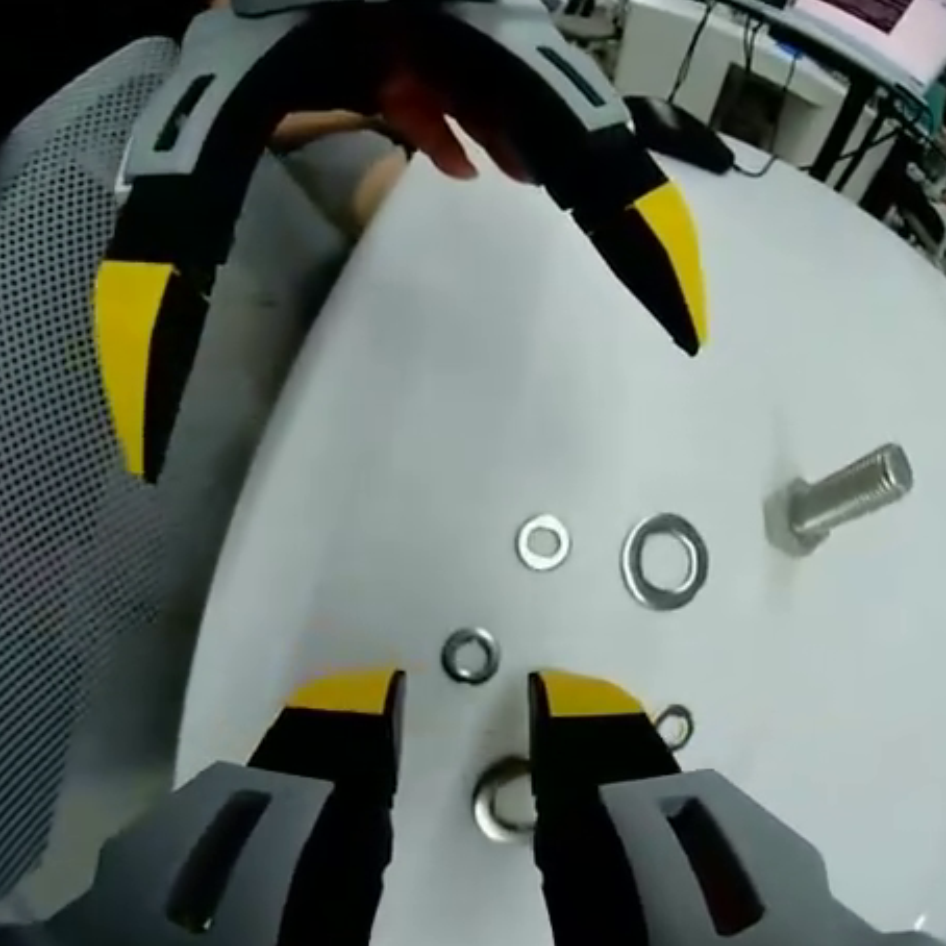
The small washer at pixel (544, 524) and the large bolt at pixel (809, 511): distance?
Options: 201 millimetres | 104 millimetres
104 millimetres

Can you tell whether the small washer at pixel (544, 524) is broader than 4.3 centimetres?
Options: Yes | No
No

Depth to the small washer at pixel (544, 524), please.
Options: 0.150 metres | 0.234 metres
0.150 metres

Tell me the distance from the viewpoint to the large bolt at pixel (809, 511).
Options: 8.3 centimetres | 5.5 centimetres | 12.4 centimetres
12.4 centimetres

